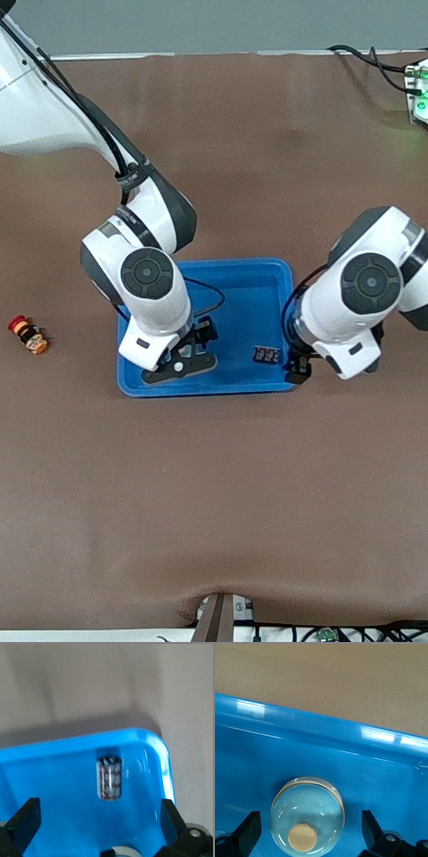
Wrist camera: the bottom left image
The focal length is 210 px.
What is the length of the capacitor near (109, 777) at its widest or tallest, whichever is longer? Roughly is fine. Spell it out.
Five centimetres.
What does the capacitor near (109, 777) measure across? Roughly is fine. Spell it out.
Three centimetres.
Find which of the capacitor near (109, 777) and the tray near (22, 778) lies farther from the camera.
The tray.
